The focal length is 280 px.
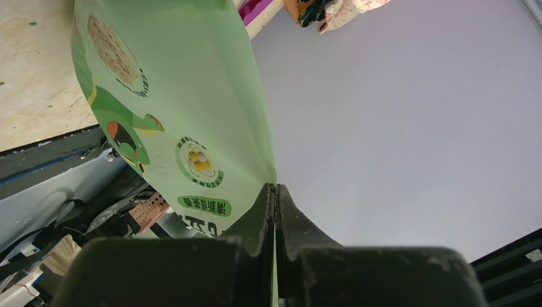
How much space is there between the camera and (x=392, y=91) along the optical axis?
0.749 meters

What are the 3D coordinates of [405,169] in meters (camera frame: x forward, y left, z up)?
(0.803, -0.380, -0.045)

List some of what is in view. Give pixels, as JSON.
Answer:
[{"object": "bag", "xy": [166, 109]}]

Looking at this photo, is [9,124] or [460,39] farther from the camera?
[460,39]

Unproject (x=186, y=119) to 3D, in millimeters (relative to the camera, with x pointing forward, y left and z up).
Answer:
(160, 52, 19)

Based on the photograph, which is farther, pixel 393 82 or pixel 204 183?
pixel 393 82

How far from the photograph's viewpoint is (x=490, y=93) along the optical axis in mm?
697

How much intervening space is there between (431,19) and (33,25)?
77.7cm

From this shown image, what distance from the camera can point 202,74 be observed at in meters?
0.140

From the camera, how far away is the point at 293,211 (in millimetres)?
101

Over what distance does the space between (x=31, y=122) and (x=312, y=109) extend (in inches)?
25.22

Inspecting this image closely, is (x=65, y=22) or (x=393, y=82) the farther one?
(x=393, y=82)

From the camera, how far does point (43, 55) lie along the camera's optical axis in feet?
0.777

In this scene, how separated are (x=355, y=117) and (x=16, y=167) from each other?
724mm

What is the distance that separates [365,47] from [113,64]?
2.263 feet

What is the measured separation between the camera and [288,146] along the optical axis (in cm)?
86.0

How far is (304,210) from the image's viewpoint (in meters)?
0.915

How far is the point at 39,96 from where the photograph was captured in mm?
277
